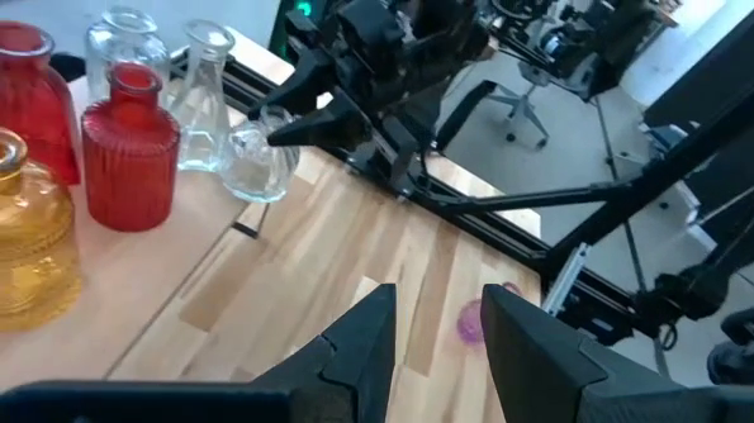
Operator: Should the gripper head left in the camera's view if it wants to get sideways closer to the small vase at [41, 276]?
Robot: yes
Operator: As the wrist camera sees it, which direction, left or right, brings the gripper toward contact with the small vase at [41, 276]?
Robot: left
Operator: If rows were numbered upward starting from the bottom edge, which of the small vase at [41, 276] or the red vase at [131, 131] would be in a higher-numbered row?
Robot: the red vase
